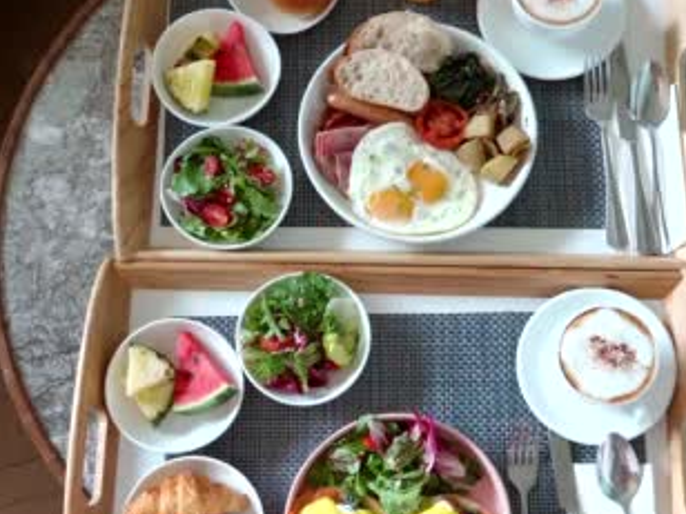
camera-to-breakfast plate seen at 417,147 distance (centimeters) ... 121
the spoon seen at 622,492 distance from viewpoint (centimeters) ... 113
the breakfast plate seen at 417,147 physical width (centimeters) ... 22
the white plate seen at 488,190 - width (centimeters) ... 23
estimated depth of the wooden tray seen at 428,281 (centimeters) ... 118
